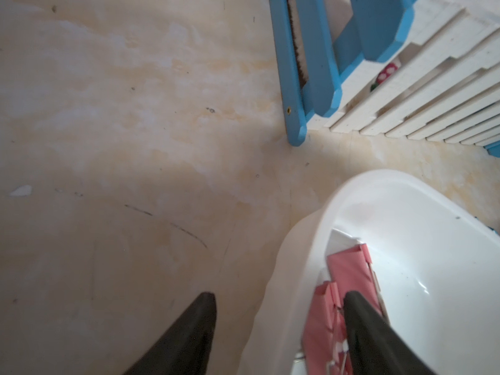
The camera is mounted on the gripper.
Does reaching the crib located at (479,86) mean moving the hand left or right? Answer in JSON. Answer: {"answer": "right"}
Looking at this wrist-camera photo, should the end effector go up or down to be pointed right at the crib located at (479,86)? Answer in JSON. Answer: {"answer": "up"}
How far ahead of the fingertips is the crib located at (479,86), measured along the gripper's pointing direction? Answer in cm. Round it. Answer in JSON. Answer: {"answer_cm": 10}
